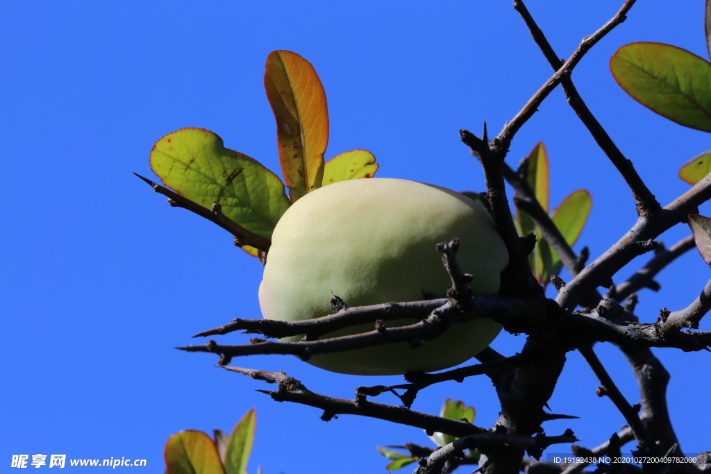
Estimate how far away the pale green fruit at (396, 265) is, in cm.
155.3
